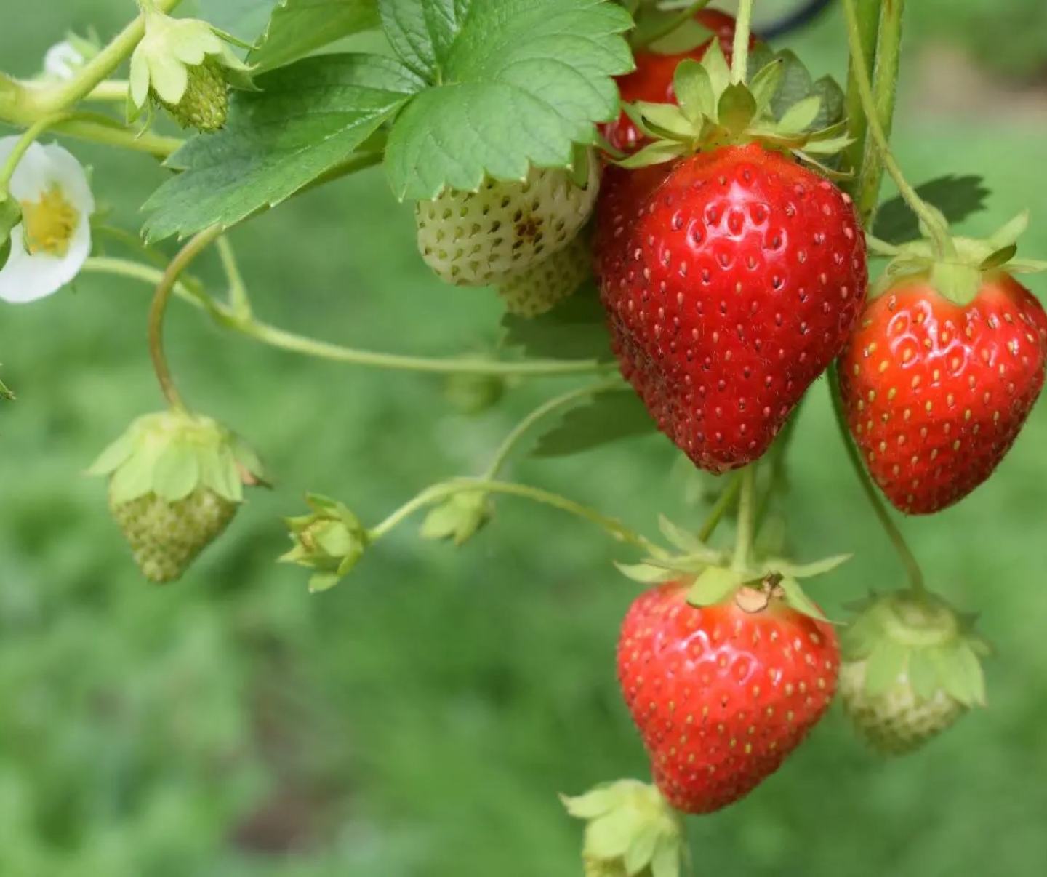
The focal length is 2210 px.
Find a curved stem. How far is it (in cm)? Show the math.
Position in the image: (335, 350)
Edge pixels: (83, 266), (616, 366)
Span in pixels = √((616 − 83)² + (366 − 266)²) = 542 px
Real span ≈ 8.7 cm
Distance from the camera = focal length × real span / span in pixels = 2210 × 8.7 / 542 = 35.5 cm
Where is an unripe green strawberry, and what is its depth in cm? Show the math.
Position in the image: (504, 224)
Edge pixels: (420, 251), (596, 193)
Span in pixels = √((596 − 420)² + (251 − 193)²) = 185 px
Real span ≈ 2.4 cm
Distance from the camera = focal length × real span / span in pixels = 2210 × 2.4 / 185 = 28.7 cm
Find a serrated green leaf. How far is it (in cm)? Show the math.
Position in the image: (278, 140)
Edge pixels: (145, 226), (399, 63)
Span in pixels = √((399 − 145)² + (226 − 63)²) = 302 px
Real span ≈ 3.8 cm
Distance from the camera = focal length × real span / span in pixels = 2210 × 3.8 / 302 = 27.8 cm
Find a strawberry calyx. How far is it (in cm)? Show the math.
Position in the image: (734, 115)
Edge pixels: (625, 109), (845, 121)
Span in pixels = √((845 − 625)² + (121 − 109)²) = 220 px
Real span ≈ 2.8 cm
Distance from the camera = focal length × real span / span in pixels = 2210 × 2.8 / 220 = 28.1 cm
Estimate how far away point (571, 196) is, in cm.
28.9
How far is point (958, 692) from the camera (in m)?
0.34
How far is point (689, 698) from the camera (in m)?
0.32
